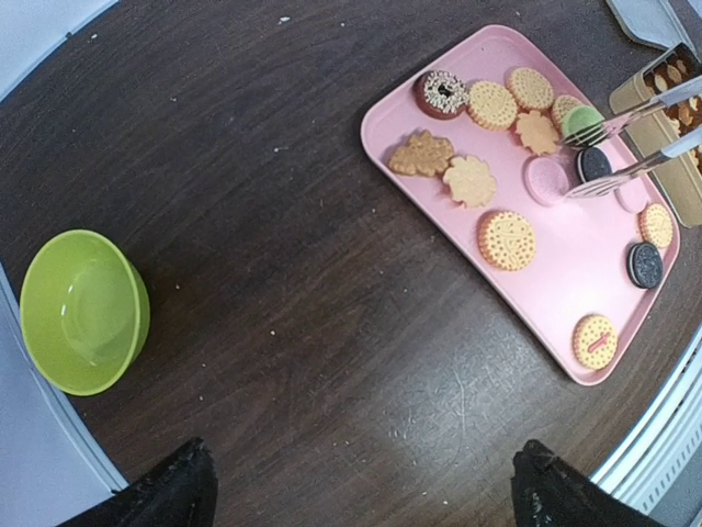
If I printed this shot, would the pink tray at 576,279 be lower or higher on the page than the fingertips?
higher

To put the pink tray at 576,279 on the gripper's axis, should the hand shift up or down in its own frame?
down

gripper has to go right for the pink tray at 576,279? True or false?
true

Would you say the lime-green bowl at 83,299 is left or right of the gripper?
left

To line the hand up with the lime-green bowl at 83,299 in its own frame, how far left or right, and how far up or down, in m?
left: 0.221 meters, down: 0.028 meters

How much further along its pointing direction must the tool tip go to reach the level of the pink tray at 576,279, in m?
approximately 0.198 meters

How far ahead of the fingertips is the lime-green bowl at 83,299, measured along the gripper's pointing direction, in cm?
approximately 14.2 centimeters

